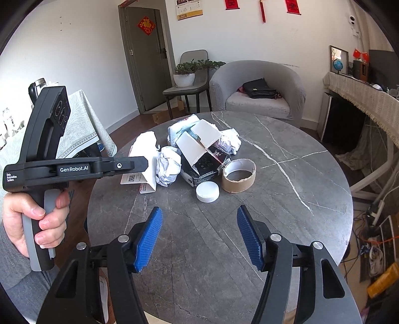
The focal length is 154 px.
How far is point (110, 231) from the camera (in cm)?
17.0
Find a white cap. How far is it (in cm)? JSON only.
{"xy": [207, 191], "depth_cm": 19.6}
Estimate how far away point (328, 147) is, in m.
1.055
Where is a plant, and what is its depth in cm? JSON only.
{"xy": [187, 67], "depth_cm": 114.4}
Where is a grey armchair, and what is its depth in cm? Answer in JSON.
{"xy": [257, 106], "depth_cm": 94.5}
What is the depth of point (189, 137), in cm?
22.2
